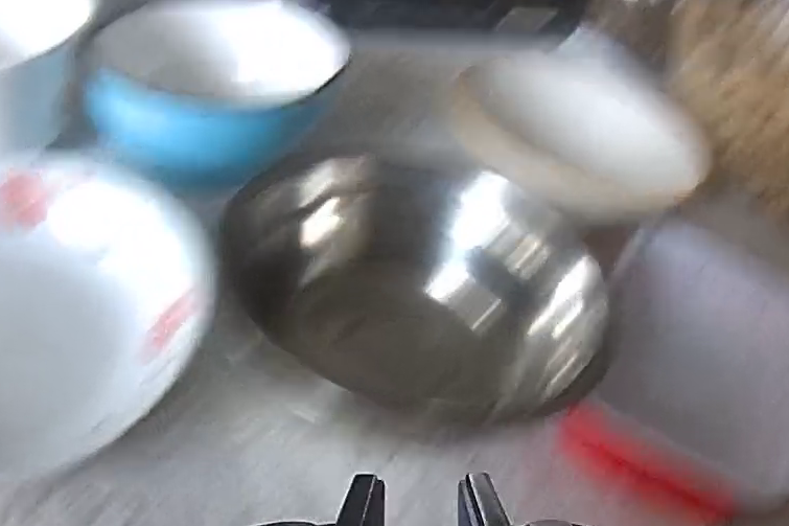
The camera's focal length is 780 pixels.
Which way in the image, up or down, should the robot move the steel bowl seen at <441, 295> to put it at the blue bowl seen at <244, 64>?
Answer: up
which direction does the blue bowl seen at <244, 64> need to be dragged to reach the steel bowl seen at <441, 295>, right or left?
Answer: right
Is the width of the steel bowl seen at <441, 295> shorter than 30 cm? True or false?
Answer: true
